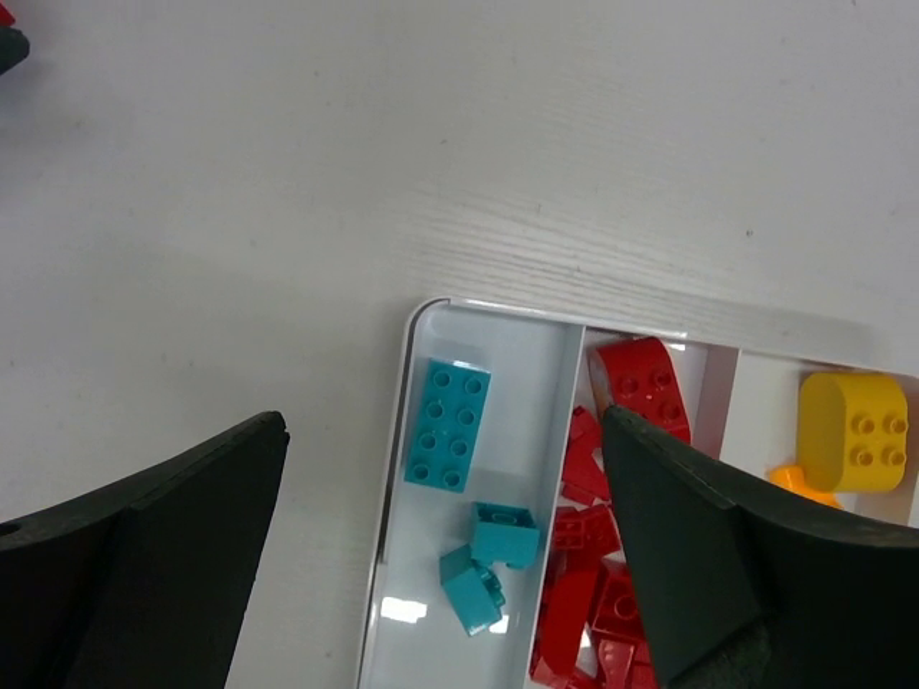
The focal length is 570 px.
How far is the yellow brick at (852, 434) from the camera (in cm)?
29.2
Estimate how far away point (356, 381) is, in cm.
31.0
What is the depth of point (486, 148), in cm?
30.3
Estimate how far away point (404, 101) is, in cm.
29.9
